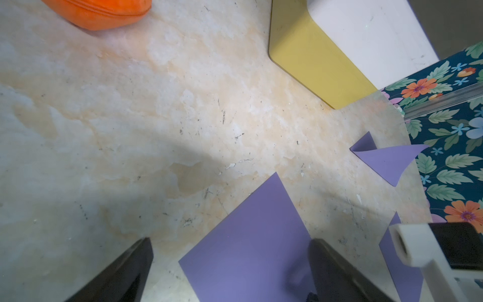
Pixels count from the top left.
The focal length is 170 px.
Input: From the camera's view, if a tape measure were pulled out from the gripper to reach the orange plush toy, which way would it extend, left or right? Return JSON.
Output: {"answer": "left"}
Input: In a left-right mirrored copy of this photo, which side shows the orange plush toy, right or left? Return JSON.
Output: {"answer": "right"}
